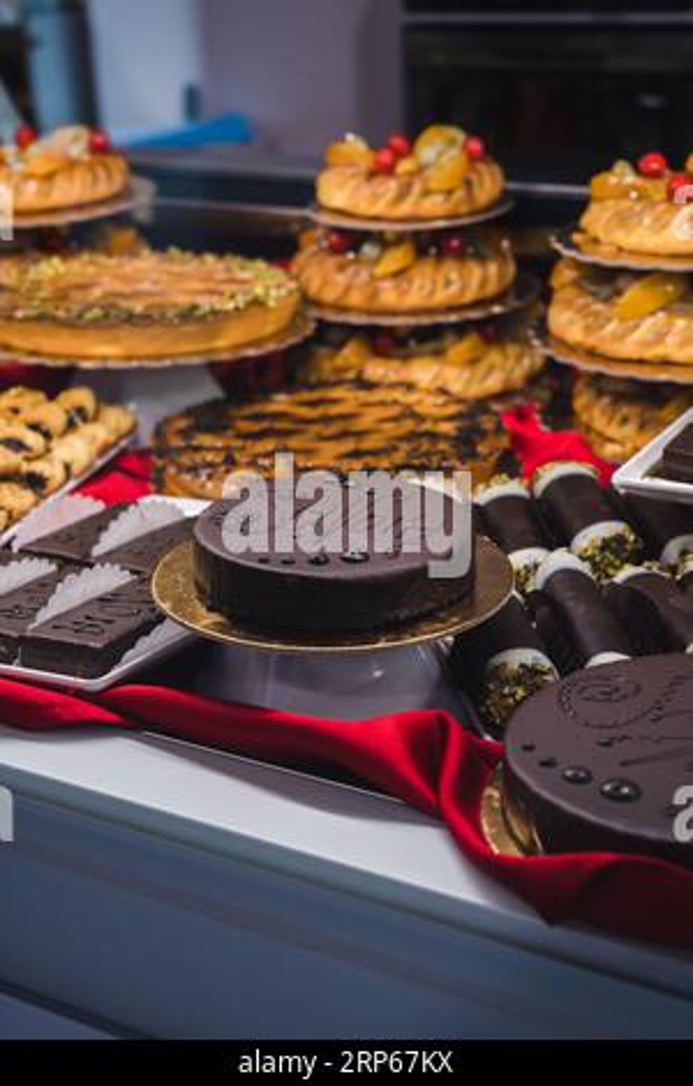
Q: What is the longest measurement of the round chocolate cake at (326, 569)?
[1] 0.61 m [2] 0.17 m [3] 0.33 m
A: [2]
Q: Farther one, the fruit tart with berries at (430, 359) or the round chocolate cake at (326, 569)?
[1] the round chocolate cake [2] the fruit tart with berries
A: [2]
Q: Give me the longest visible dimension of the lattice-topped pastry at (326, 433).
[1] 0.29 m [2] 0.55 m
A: [1]
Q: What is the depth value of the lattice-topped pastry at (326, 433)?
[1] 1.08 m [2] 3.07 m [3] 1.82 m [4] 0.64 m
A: [3]
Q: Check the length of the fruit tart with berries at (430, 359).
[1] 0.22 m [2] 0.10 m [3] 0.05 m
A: [1]
